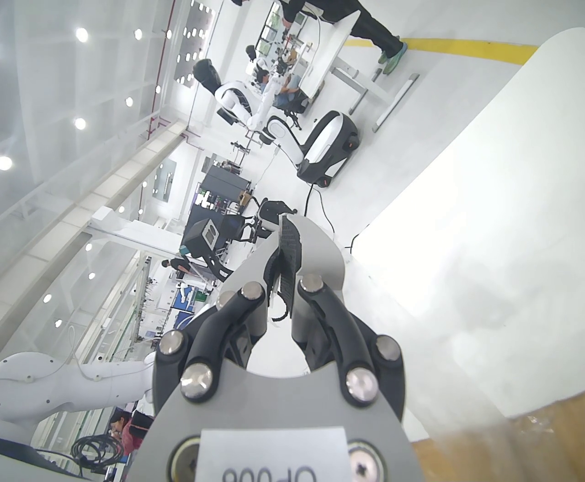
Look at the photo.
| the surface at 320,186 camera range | 215 cm |
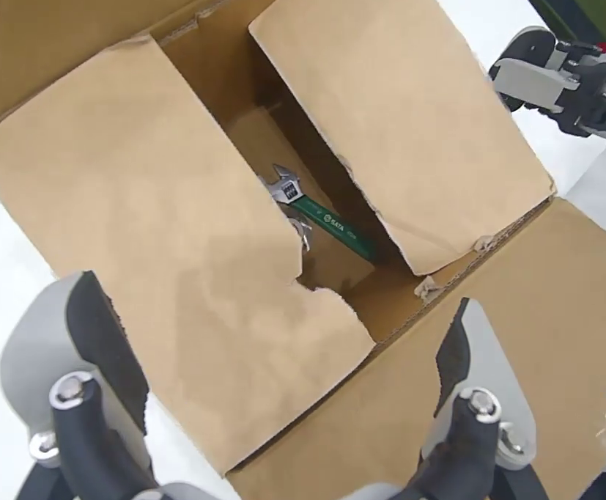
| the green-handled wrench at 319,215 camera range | 38 cm |
